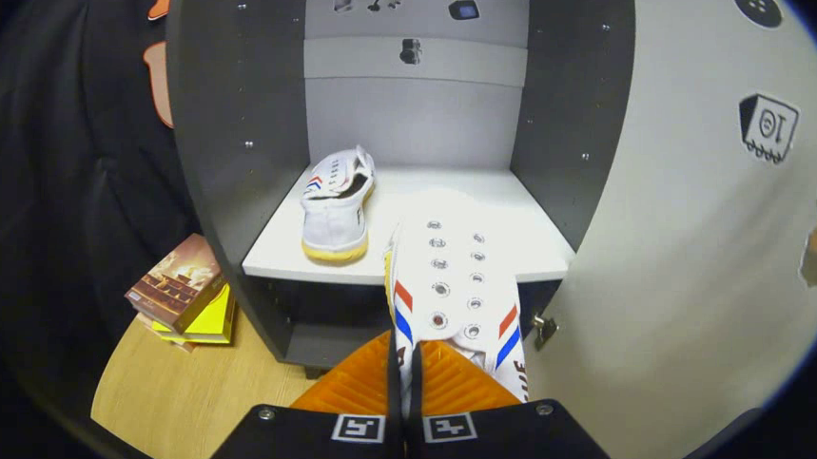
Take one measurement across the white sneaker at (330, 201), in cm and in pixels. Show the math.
Actual span ≈ 6.7 cm
Opposite edges: (301, 198), (363, 206)
Span in the image = √((363 − 301)² + (206 − 198)²) = 63 px
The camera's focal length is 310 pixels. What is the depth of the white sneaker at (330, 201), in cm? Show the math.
Distance from the camera = focal length × actual span / span in the image = 310 × 6.7 / 63 = 33.0 cm
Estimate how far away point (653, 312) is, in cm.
16.6
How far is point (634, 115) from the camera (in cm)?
19.9
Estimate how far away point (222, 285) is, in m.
0.55
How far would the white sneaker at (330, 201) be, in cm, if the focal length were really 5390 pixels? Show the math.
Distance from the camera = focal length × actual span / span in the image = 5390 × 6.7 / 63 = 573.2 cm
